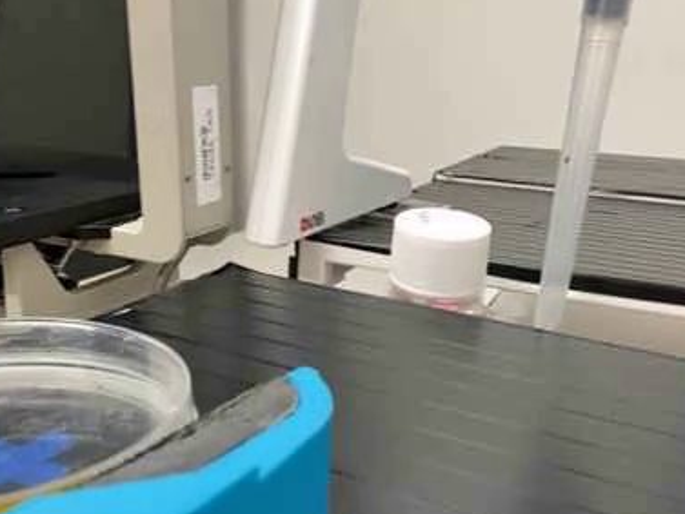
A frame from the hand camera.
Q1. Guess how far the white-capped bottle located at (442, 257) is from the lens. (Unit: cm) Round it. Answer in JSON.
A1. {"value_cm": 30}

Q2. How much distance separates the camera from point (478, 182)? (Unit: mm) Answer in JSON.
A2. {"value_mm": 514}

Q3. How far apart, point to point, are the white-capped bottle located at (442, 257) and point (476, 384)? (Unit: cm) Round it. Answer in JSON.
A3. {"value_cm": 7}

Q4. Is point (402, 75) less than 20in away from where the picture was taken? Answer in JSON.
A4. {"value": false}

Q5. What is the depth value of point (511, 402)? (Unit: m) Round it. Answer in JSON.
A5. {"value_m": 0.22}

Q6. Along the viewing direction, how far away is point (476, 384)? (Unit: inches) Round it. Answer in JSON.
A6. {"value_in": 9}

